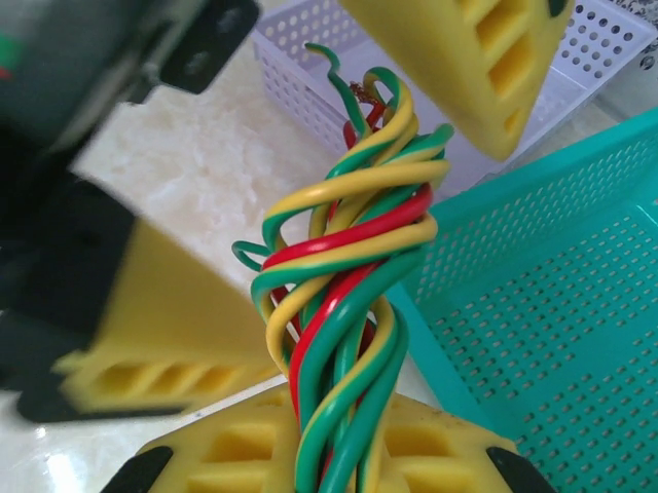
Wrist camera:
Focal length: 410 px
Prompt: Is the surface at [28, 380] more remote from the camera than the surface at [99, 157]? Format: JSON
Response: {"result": false}

Prompt: What distance separates the surface at [425, 315] from the surface at [28, 380]? (Unit: inches) Format: JSON
Response: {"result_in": 11.1}

Prompt: If I'm looking through this camera, how far away is the surface at [592, 391]? (Unit: inches) Format: JSON
Response: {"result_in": 12.0}

